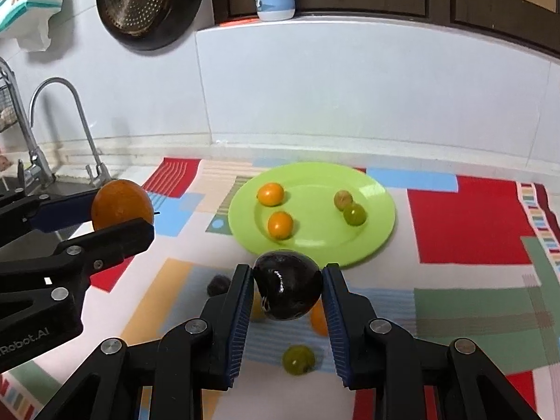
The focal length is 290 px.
To turn away from the green plate seen at (377, 210), should the wrist camera pan right or left? Return JSON.
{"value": "left"}

To focus on the dark glossy plum instead of the dark fruit seen at (219, 285), should a photographer set the lens nearer or farther? Return JSON.
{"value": "nearer"}

